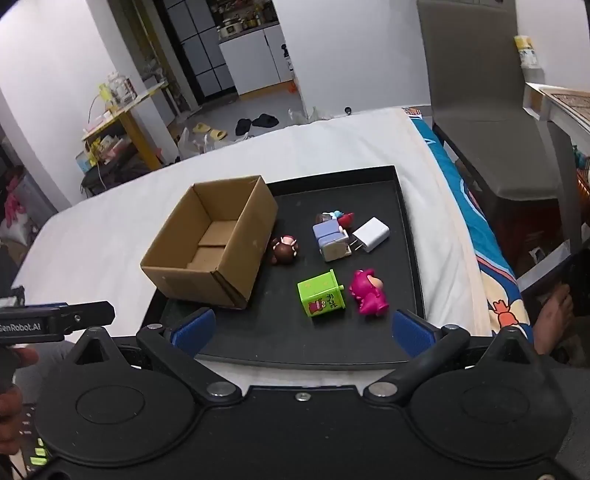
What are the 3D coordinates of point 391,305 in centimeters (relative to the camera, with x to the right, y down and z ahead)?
(11.8, 8.1, 35.3)

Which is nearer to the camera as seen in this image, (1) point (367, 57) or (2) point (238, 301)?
(2) point (238, 301)

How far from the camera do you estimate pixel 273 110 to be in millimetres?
2179

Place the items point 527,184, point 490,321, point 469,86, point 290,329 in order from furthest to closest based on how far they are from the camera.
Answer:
point 469,86
point 527,184
point 290,329
point 490,321

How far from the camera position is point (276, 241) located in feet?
1.440

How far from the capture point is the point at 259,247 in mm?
428

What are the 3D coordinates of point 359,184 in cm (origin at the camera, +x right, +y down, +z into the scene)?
(11.0, -11.8, 52.4)

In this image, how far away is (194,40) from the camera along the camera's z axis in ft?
7.964

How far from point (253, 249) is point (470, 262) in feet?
1.045

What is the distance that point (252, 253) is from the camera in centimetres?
40.3

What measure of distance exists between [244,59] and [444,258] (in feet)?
9.304

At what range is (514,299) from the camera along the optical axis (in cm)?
28.2

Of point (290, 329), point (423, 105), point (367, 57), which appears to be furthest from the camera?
point (423, 105)

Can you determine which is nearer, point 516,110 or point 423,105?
point 516,110

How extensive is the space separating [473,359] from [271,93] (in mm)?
2982

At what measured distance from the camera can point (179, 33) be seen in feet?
7.615

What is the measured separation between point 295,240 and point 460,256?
0.843 feet

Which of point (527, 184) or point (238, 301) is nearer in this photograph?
point (238, 301)

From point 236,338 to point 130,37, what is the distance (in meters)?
3.618

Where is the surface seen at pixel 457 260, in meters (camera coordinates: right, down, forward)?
(0.216, 0.022, 0.344)

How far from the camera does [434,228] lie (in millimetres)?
397

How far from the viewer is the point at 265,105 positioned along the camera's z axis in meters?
2.326

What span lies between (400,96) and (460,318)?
1.667 metres
